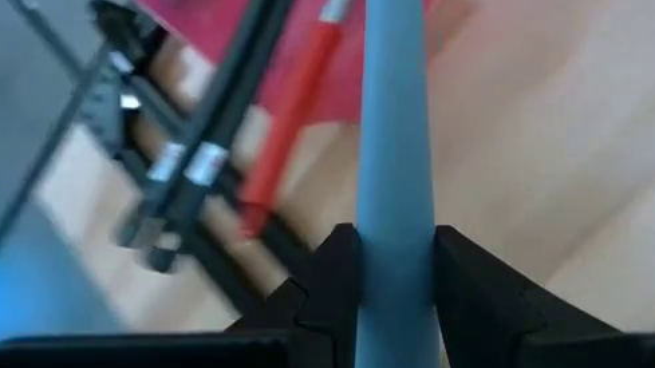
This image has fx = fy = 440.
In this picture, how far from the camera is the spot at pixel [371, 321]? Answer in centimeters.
9.5cm.
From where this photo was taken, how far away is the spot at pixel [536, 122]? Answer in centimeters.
25.4cm.
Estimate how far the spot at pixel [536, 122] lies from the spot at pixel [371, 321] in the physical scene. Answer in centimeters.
20.8cm.
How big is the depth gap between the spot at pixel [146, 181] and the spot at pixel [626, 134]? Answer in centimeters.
13.9cm.
